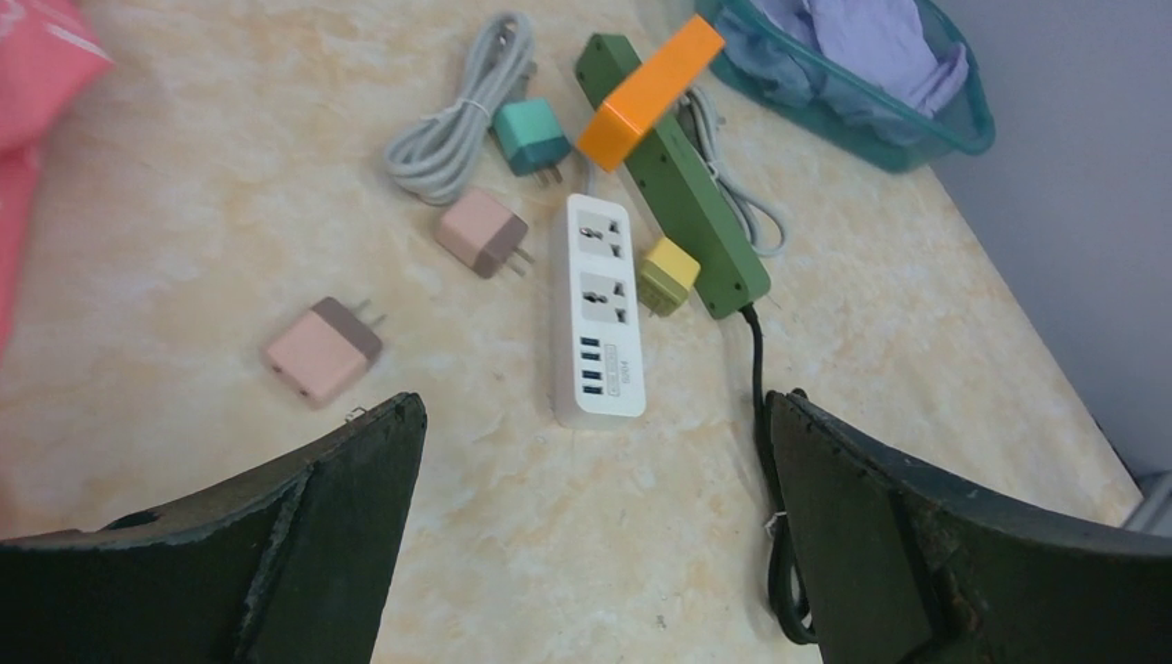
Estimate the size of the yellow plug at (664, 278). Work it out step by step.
Physical size ≈ 4.8 cm
Opposite edges: (644, 303), (685, 253)
Apparent size = √((685 − 644)² + (303 − 253)²) = 65 px
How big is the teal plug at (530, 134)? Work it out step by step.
Physical size ≈ 5.1 cm
Opposite edges: (515, 101), (546, 169)
Apparent size = √((546 − 515)² + (169 − 101)²) = 75 px
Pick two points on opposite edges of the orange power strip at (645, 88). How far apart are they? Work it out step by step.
Physical size ≈ 3.2 cm
Opposite edges: (630, 75), (667, 108)
Apparent size = √((667 − 630)² + (108 − 75)²) = 50 px
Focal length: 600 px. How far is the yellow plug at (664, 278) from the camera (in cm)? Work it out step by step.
Distance = focal length × physical size ÷ apparent size = 600 × 4.8 ÷ 65 = 44.3 cm
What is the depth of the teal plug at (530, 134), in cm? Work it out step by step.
Distance = focal length × physical size ÷ apparent size = 600 × 5.1 ÷ 75 = 40.8 cm
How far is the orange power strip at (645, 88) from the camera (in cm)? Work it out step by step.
Distance = focal length × physical size ÷ apparent size = 600 × 3.2 ÷ 50 = 38.4 cm
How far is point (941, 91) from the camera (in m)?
0.665
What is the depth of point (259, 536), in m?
0.077
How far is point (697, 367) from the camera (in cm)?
44.0
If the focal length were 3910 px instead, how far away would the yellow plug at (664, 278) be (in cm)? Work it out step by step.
Distance = focal length × physical size ÷ apparent size = 3910 × 4.8 ÷ 65 = 288.7 cm
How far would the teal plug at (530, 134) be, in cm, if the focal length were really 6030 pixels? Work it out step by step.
Distance = focal length × physical size ÷ apparent size = 6030 × 5.1 ÷ 75 = 410.0 cm
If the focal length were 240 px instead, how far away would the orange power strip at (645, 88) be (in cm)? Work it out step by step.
Distance = focal length × physical size ÷ apparent size = 240 × 3.2 ÷ 50 = 15.4 cm
